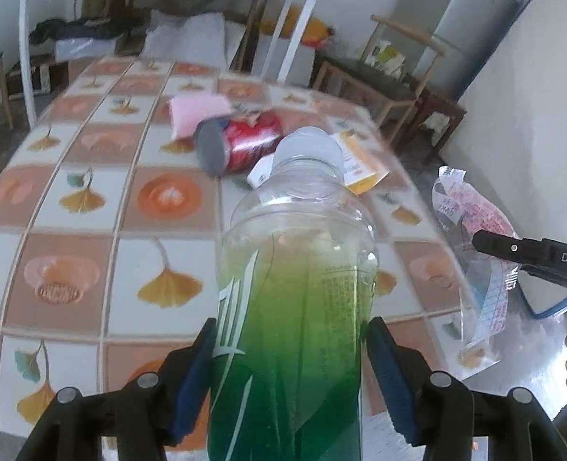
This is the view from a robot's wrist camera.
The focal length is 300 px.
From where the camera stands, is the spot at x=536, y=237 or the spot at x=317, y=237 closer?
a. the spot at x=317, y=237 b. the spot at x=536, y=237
a
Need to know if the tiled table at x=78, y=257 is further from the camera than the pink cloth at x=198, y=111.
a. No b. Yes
a
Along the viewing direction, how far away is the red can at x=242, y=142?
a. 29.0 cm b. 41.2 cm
a
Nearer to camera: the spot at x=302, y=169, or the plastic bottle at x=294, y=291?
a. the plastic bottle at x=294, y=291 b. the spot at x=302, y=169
a
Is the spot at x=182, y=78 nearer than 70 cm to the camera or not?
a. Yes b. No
a
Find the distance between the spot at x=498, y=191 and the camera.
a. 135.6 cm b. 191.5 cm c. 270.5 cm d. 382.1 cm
a
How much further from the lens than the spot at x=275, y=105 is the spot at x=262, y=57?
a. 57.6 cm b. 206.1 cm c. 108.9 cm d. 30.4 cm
c
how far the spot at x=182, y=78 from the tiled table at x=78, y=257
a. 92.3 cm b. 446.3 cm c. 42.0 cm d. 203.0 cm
c
